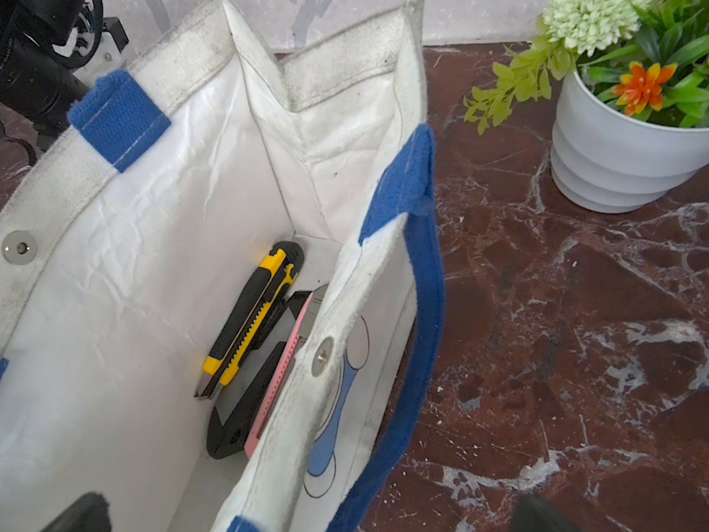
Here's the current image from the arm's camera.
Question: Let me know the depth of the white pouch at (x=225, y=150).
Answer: 0.266 metres.

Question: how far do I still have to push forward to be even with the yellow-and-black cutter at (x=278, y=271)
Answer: 0.280 metres.

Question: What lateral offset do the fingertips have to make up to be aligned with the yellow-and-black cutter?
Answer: Left 0.029 metres.

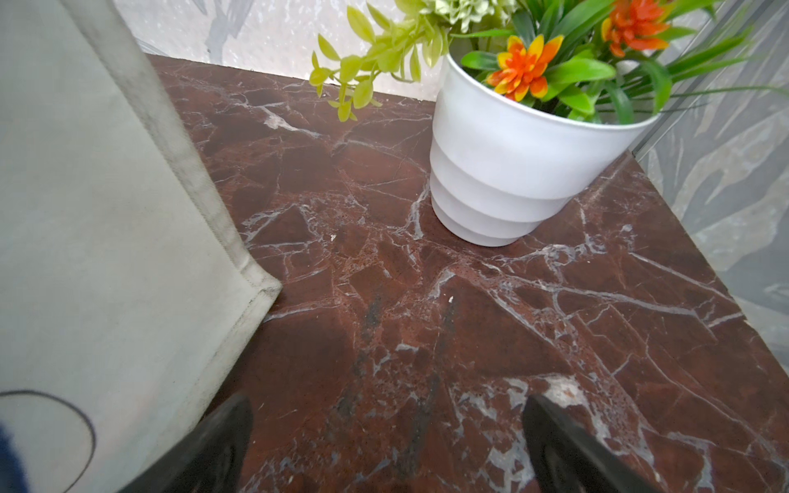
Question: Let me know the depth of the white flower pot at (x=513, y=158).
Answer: 0.156 metres.

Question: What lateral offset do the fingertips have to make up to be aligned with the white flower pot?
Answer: Right 0.071 metres.

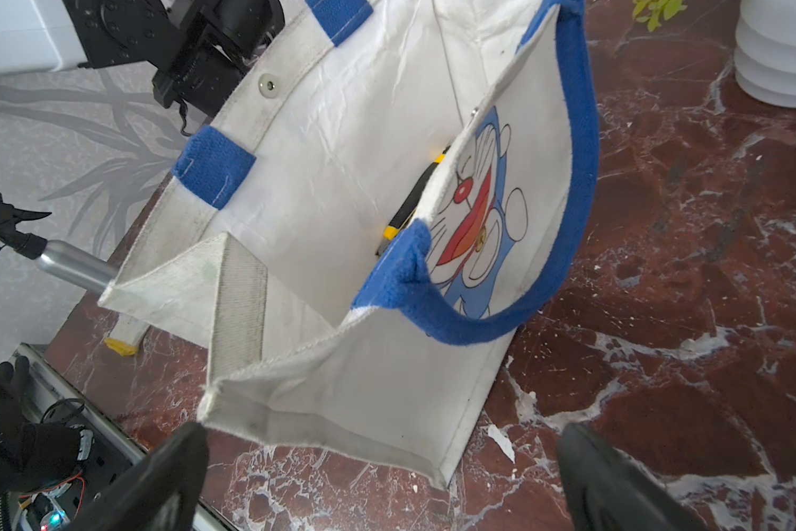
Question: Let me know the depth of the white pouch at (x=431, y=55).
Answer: 0.316 metres.

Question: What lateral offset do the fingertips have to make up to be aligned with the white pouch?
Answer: Right 0.044 metres.

